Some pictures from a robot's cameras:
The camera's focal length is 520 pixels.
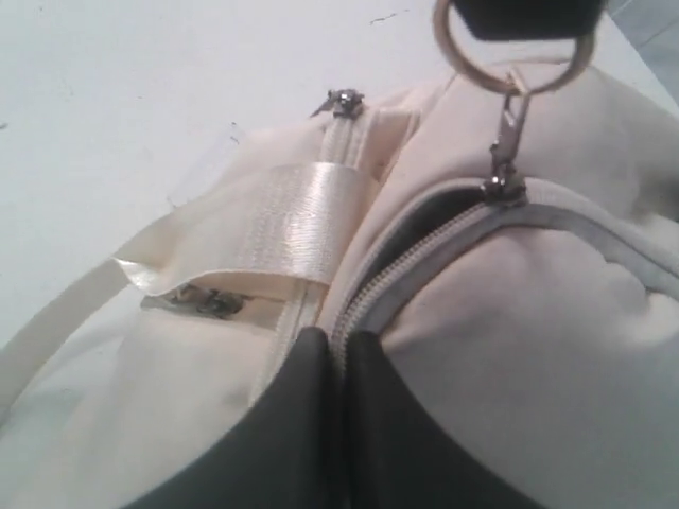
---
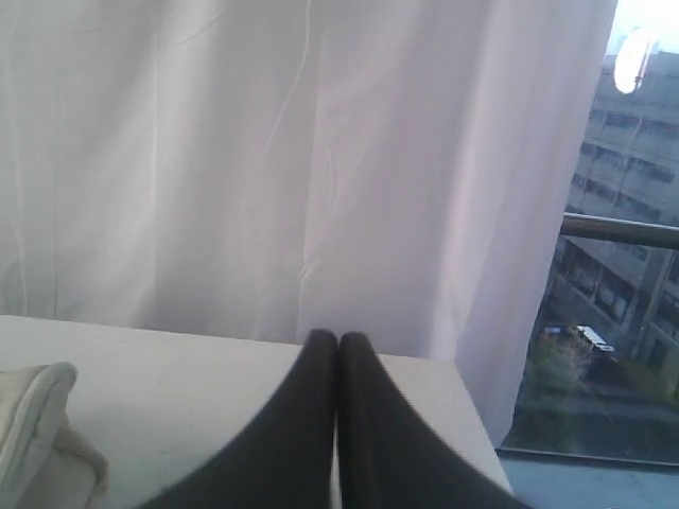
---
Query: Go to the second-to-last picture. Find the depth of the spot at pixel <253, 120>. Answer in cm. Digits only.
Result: 34.7
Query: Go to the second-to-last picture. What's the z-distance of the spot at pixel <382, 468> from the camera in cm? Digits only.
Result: 6.8
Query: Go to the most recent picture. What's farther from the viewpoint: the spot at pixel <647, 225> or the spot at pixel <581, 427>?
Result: spot at pixel <581, 427>
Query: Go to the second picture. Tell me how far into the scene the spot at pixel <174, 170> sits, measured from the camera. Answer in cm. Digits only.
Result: 82.0
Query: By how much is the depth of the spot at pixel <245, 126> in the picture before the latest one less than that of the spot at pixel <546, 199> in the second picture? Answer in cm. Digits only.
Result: 49.7
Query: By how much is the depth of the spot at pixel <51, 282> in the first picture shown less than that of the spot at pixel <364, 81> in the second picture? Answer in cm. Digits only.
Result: 52.6
